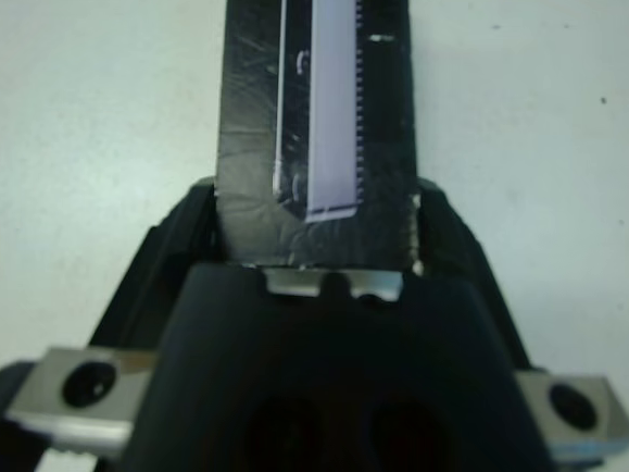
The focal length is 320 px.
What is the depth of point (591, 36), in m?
0.14
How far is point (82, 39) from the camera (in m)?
0.11
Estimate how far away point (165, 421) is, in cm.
3.9
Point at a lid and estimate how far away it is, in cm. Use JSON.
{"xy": [329, 82], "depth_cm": 9.6}
